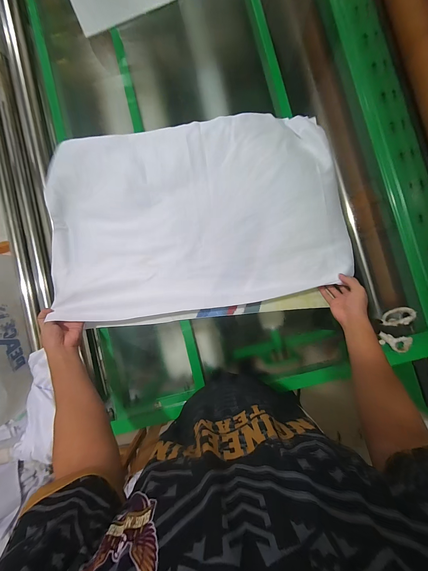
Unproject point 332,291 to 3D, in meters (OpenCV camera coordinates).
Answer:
(0.347, 0.019, 0.647)

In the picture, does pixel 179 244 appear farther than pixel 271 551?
Yes

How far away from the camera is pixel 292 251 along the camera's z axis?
64.9 centimetres

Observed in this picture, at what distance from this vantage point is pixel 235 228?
67.3 cm

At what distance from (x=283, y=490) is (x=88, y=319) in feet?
1.937

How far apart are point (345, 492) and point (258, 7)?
1.138m

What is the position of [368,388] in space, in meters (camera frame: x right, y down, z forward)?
(0.317, 0.211, 0.453)

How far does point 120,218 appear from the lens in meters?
0.681

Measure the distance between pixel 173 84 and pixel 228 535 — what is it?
5.045 feet

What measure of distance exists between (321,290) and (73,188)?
804mm

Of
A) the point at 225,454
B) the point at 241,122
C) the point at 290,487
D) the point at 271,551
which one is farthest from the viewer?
the point at 241,122

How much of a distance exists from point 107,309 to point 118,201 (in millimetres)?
329

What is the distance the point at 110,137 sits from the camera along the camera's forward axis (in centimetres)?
65.1

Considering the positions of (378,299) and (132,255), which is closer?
(132,255)

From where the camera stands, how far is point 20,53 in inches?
28.44

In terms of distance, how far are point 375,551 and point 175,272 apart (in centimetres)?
61.3

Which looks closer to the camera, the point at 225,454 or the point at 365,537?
the point at 365,537

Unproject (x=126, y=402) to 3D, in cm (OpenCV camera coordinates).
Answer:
(-27.1, 36.2, 68.2)

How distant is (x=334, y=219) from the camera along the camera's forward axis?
65.0 cm

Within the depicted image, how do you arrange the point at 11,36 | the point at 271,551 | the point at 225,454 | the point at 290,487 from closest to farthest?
the point at 271,551
the point at 290,487
the point at 225,454
the point at 11,36

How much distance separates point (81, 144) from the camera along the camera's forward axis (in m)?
0.638

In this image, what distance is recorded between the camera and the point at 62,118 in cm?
74.1

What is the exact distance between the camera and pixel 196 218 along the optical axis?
675 millimetres
